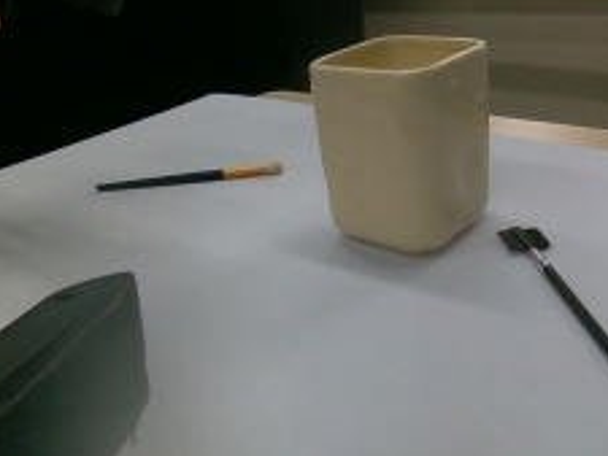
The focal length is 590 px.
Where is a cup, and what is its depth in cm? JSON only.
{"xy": [406, 144], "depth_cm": 31.0}
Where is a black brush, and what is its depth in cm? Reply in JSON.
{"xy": [593, 327], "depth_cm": 27.3}
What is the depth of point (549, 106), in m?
1.568
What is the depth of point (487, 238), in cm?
36.2
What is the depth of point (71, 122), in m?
1.145
